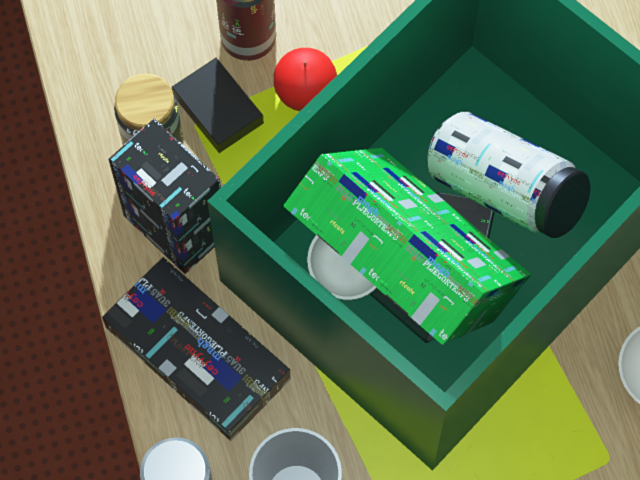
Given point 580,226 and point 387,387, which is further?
point 580,226

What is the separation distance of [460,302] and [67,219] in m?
1.42

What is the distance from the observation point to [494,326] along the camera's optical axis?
1896 mm

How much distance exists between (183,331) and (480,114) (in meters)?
0.41

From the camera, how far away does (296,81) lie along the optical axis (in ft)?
6.35

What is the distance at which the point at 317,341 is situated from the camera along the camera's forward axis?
1800mm

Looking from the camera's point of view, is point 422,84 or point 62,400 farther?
point 62,400

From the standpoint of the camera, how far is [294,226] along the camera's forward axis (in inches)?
76.29

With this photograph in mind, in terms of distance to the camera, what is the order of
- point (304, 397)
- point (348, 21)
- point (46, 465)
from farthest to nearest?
1. point (46, 465)
2. point (348, 21)
3. point (304, 397)

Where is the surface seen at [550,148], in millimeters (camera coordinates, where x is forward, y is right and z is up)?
(1970, 249, 99)

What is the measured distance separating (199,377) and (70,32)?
442mm

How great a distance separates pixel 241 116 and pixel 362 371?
35.5 centimetres

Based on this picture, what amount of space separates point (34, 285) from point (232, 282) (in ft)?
3.57

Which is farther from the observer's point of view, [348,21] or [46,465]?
[46,465]

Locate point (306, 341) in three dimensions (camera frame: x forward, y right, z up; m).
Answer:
(1.834, -0.014, -0.102)

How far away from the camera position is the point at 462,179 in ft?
5.84

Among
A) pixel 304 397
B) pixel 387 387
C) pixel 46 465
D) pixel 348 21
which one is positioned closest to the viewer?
pixel 387 387

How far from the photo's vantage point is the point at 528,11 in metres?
1.85

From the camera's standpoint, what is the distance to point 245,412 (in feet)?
6.00

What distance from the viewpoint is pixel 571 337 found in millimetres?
1896

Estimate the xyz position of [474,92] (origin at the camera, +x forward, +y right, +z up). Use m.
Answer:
(1.994, 0.169, 0.161)

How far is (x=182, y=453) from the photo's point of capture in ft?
5.67

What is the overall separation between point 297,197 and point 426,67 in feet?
1.04
